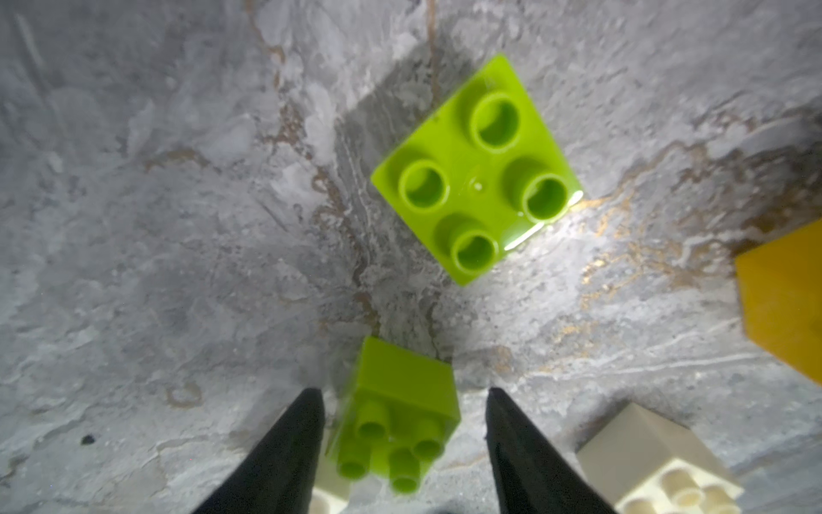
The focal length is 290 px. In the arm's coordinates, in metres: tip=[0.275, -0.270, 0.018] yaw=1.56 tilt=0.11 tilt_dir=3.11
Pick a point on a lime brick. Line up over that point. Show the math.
Lime brick: at (405, 374)
Where the gripper would land: (406, 410)
Error right in the image ≈ 0.000 m
Error up in the image ≈ 0.019 m
Image right, in the arm's axes = (cos(yaw), sin(yaw)) = (cos(1.56), sin(1.56)) = (0.011, 1.000)
Image up, in the arm's axes = (-sin(yaw), cos(yaw)) = (-1.000, 0.011)
Move = error right * image right + error up * image up = 0.000 * (0.011, 1.000) + 0.019 * (-1.000, 0.011) = (-0.019, 0.000) m
Goal = tip + move = (0.275, -0.270) + (-0.019, 0.000) = (0.256, -0.270) m
Distance to move = sqrt((-0.019)^2 + 0.000^2) = 0.019 m
Lined up before moving (within 0.02 m)? 0.019 < 0.02, so yes
